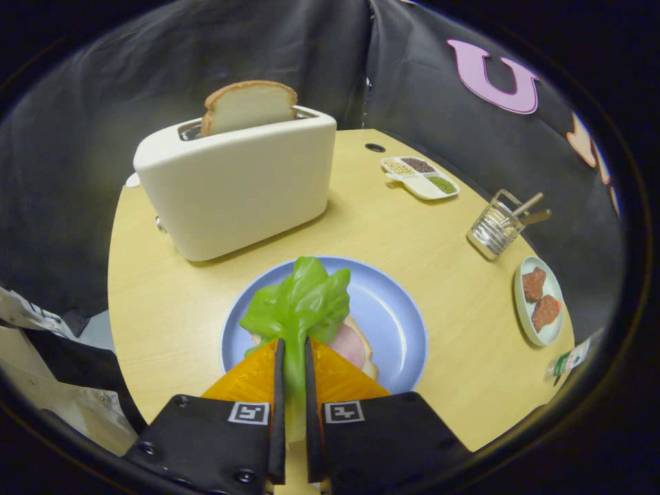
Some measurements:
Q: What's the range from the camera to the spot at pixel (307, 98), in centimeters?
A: about 57.0 centimeters
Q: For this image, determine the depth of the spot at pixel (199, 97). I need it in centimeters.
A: about 40.1 centimeters
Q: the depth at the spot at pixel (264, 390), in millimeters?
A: about 78 millimeters
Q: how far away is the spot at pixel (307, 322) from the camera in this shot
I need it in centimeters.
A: about 14.2 centimeters
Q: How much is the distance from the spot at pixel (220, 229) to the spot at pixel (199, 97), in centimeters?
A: about 53.4 centimeters
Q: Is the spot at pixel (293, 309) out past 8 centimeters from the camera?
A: yes
